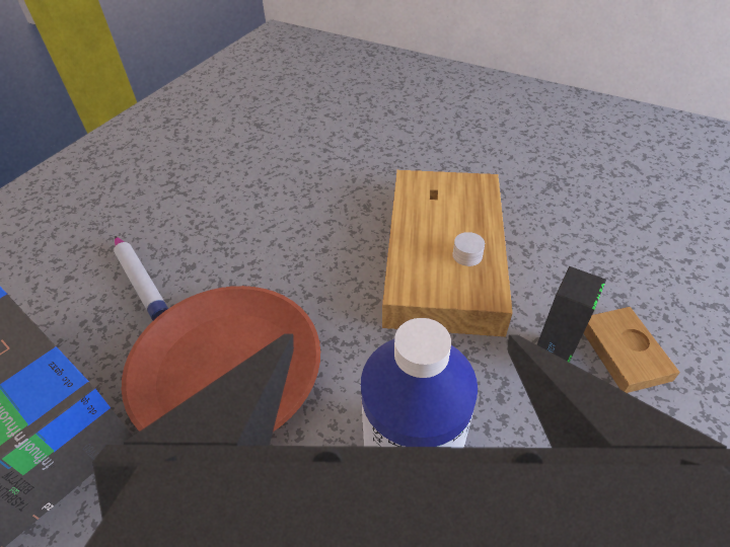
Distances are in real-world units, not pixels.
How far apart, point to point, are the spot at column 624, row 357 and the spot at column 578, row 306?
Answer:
9 cm
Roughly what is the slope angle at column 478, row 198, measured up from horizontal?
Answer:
0°
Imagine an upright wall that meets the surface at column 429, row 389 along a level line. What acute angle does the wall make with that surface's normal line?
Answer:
52°
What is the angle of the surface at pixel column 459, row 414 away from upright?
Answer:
36°
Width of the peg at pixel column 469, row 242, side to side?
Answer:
3 cm
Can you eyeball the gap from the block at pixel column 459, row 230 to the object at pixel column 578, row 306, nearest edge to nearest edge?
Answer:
3 cm
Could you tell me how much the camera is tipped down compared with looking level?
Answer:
48°
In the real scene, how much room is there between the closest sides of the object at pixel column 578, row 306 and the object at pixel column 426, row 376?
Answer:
9 cm
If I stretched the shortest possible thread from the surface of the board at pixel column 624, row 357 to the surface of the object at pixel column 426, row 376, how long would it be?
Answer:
14 cm
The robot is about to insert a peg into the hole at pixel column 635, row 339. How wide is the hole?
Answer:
2 cm
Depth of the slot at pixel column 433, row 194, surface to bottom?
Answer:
1 cm
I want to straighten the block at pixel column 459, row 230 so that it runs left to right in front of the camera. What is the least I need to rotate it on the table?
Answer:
84°
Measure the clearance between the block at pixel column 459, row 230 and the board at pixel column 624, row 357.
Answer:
6 cm
